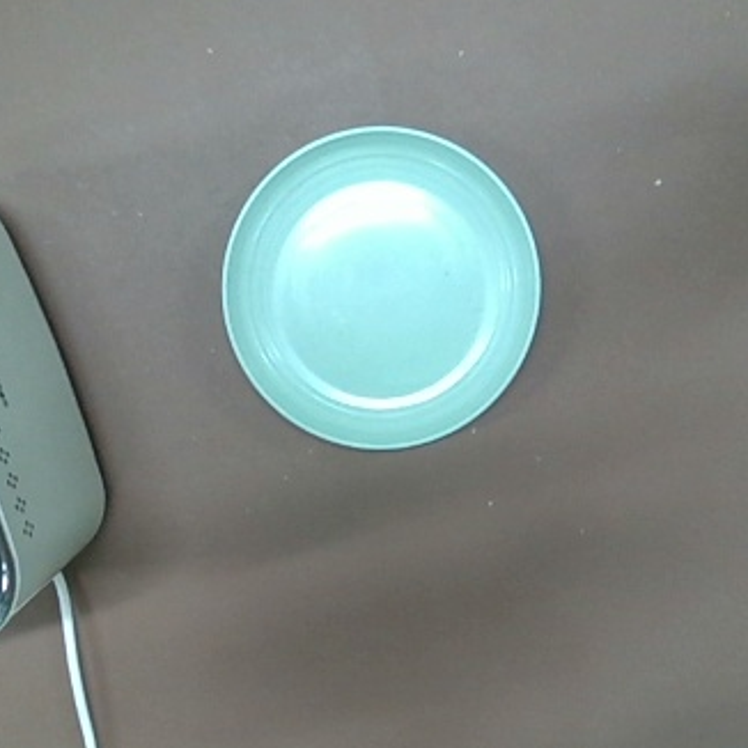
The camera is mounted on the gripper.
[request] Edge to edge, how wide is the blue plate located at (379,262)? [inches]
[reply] 7.9 in
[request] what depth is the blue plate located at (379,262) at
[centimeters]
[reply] 57.1 cm
